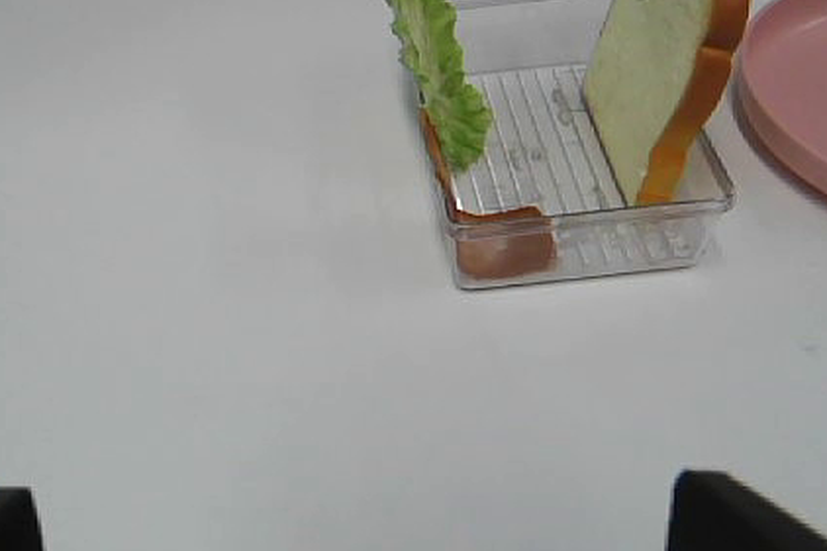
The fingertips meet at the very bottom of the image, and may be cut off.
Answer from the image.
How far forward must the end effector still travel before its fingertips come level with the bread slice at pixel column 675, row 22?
36.2 cm.

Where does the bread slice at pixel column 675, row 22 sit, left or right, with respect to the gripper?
Right.

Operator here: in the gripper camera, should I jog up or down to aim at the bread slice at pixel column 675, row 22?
Up.

